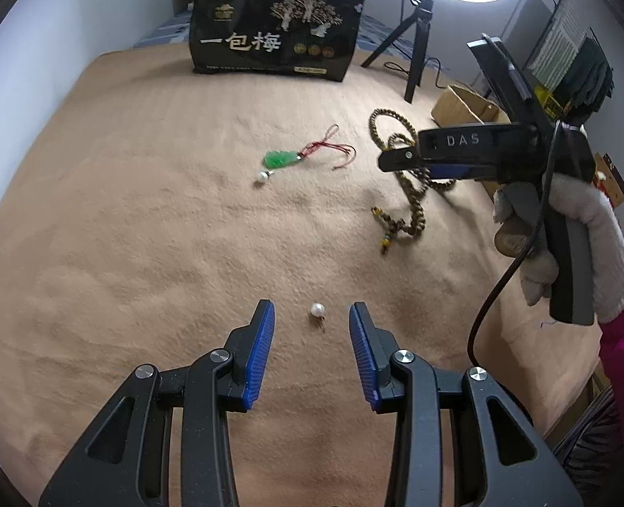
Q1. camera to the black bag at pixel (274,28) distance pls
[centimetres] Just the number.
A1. 23.8

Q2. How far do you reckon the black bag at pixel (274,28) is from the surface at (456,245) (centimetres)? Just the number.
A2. 34.8

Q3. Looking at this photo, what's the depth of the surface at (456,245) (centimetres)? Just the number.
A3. 20.8

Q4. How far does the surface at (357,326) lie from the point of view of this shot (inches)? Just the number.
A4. 4.1

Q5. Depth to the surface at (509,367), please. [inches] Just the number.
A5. 6.4

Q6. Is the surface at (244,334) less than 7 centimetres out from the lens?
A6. nope

